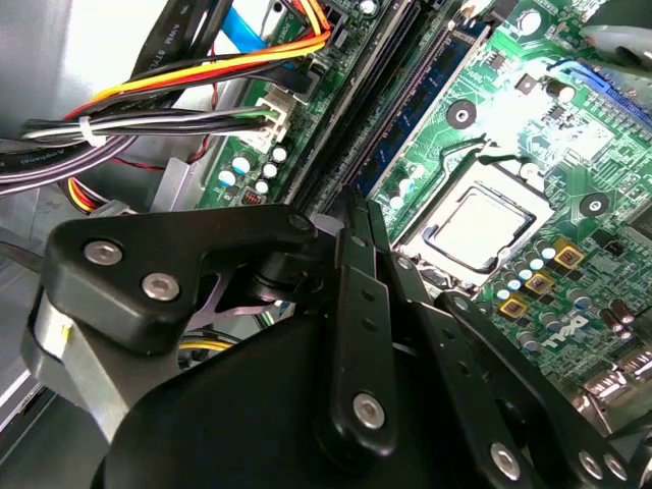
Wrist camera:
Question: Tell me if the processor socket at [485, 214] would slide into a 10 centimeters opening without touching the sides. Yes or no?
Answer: Yes.

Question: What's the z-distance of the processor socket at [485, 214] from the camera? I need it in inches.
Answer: 7.2 inches.

